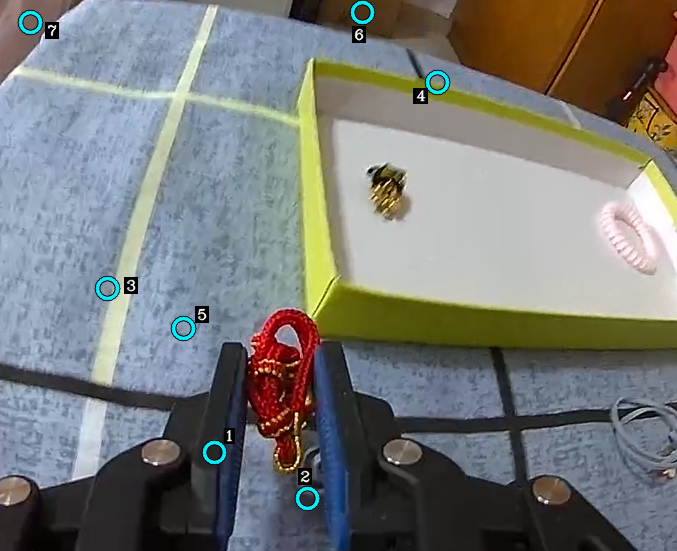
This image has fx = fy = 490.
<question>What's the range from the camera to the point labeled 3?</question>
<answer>165 millimeters.</answer>
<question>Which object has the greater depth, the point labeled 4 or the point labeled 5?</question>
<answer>The point labeled 4.</answer>
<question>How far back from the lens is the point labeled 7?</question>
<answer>462 millimeters.</answer>
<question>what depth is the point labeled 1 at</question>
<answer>76 millimeters.</answer>
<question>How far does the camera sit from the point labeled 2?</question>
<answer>146 millimeters.</answer>
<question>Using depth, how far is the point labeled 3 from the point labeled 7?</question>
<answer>523 millimeters.</answer>
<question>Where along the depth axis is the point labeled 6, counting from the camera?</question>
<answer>1436 millimeters.</answer>
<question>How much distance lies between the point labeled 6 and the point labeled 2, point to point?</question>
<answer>1586 millimeters.</answer>
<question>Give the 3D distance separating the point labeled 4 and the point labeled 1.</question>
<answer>319 millimeters.</answer>
